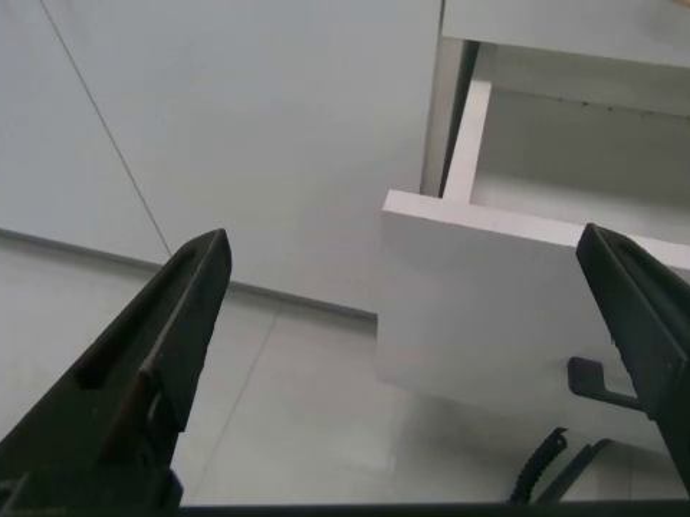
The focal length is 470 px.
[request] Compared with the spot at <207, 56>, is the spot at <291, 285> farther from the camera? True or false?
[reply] true
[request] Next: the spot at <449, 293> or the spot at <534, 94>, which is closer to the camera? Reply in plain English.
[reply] Of the two, the spot at <449, 293> and the spot at <534, 94>, the one nearest the camera is the spot at <449, 293>.
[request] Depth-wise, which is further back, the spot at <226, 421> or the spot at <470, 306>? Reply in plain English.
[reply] Between the spot at <226, 421> and the spot at <470, 306>, the object deeper in the scene is the spot at <226, 421>.
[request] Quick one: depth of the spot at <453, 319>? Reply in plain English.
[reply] In this image, the depth of the spot at <453, 319> is roughly 298 mm.
